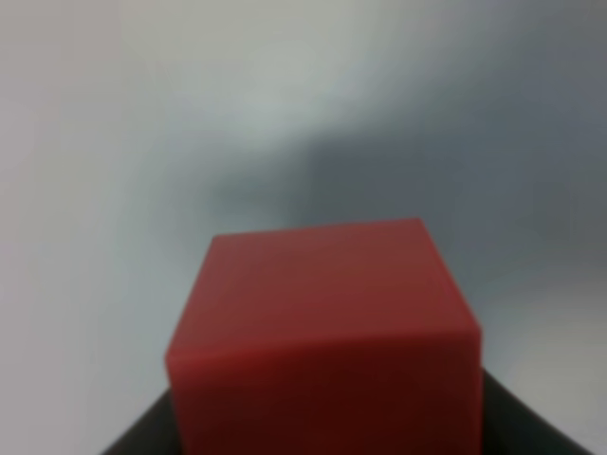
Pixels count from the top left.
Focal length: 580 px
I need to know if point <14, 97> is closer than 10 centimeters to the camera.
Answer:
Nope
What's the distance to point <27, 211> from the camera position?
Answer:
Looks like 18.9 centimeters.
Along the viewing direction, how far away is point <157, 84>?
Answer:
That's 17.4 centimeters.
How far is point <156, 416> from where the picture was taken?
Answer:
Its depth is about 11.1 centimeters.
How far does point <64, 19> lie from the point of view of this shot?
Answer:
About 17.1 centimeters from the camera.
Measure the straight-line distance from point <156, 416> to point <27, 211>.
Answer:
roughly 10.7 centimeters
